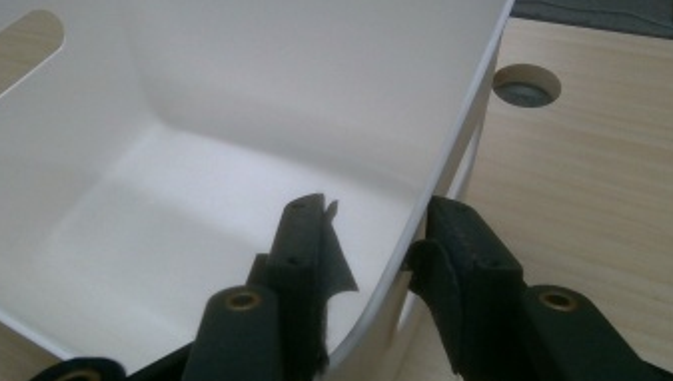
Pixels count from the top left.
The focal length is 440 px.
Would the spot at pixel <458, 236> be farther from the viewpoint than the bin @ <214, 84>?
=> No.
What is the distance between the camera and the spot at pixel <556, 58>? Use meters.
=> Roughly 0.332 m.
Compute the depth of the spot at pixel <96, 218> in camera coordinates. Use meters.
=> About 0.283 m.
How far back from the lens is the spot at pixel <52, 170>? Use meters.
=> Roughly 0.273 m from the viewpoint.
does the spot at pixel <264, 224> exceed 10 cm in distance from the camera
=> Yes.
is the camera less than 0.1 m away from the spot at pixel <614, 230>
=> No.
